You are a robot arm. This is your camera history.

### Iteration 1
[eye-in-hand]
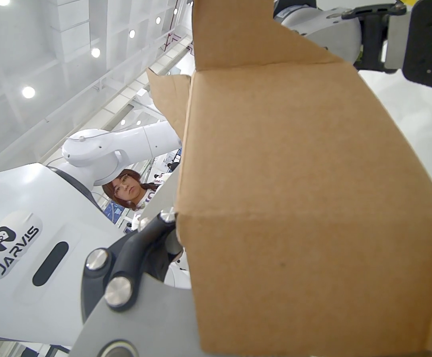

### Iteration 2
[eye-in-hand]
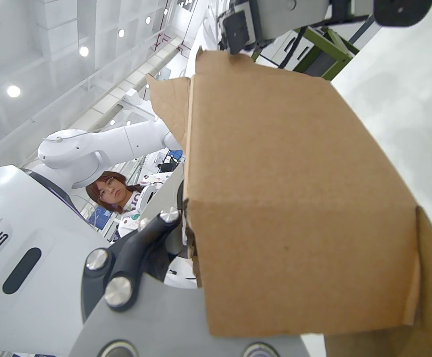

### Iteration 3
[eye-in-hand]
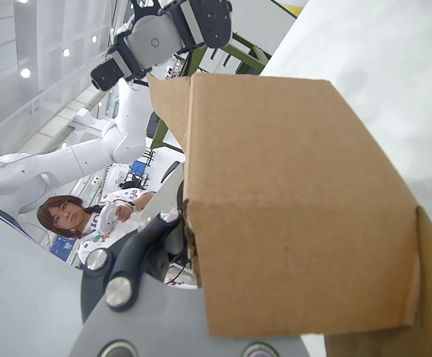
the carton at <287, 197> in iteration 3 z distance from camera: 0.06 metres
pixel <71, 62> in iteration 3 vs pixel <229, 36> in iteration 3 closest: pixel <229, 36> in iteration 3
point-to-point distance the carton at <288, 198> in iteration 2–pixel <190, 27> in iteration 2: 7.74 metres
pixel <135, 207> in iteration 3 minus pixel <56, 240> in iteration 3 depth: -3.46 metres
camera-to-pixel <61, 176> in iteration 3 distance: 0.44 metres
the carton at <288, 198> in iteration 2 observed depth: 0.06 metres
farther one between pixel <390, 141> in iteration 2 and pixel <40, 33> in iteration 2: pixel <40, 33> in iteration 2
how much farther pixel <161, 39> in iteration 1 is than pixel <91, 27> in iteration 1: 2.00 metres
